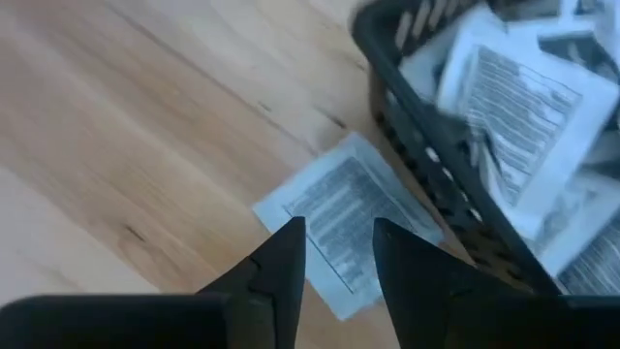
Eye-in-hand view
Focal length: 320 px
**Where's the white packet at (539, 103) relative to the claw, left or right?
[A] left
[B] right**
B

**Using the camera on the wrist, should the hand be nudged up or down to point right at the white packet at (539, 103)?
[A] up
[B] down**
A

